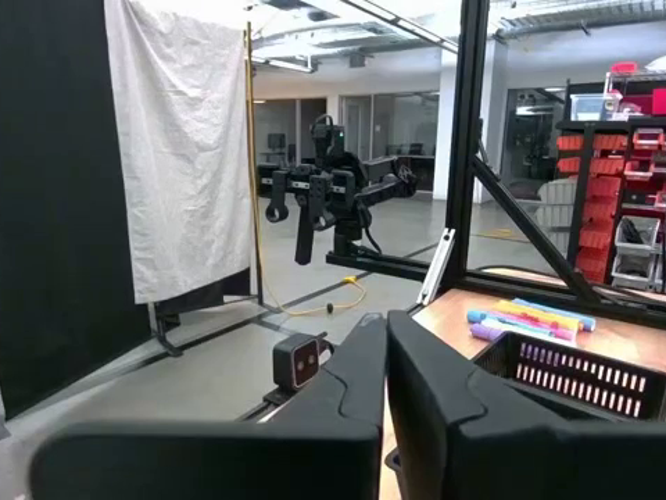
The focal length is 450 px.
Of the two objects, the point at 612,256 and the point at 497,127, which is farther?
the point at 497,127

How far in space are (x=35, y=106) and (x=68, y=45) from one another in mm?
302

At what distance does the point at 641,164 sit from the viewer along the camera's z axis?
203.0cm

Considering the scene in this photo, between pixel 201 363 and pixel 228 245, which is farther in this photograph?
pixel 228 245

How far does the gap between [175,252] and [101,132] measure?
1.936 ft

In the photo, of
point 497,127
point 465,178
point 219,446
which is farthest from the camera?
point 497,127

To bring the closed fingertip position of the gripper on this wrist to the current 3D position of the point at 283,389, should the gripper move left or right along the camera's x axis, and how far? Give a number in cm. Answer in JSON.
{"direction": "left", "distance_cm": 6.1}

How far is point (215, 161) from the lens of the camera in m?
2.251

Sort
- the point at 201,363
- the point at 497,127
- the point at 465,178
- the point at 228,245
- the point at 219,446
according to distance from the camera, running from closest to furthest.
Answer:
the point at 219,446 → the point at 465,178 → the point at 201,363 → the point at 228,245 → the point at 497,127

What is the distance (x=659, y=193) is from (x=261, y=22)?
3.833m

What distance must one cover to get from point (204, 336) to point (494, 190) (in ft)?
6.181

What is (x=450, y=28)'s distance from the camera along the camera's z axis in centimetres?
432.8

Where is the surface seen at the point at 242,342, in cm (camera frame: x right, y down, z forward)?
(-44.9, 45.6, 222.6)

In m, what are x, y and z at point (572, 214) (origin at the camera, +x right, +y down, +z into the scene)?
(1.226, -0.181, 2.289)

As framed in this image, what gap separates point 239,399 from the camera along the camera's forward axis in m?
1.749

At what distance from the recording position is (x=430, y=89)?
14.552ft

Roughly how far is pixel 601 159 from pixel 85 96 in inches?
90.90

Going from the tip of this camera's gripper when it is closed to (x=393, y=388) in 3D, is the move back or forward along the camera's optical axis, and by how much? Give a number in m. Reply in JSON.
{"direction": "back", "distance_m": 0.020}

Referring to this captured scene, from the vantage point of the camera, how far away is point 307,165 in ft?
2.459

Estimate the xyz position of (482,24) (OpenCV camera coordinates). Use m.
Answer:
(0.220, -0.333, 0.661)

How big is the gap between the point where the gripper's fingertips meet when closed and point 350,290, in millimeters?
2831

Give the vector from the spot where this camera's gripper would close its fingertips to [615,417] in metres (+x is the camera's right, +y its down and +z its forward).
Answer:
(0.250, 0.136, 0.301)

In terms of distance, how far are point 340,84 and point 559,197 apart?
294.6 cm

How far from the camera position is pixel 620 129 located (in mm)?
2045

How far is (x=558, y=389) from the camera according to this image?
17.99 inches

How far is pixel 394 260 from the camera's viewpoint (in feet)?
2.818

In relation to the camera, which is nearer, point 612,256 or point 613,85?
point 612,256
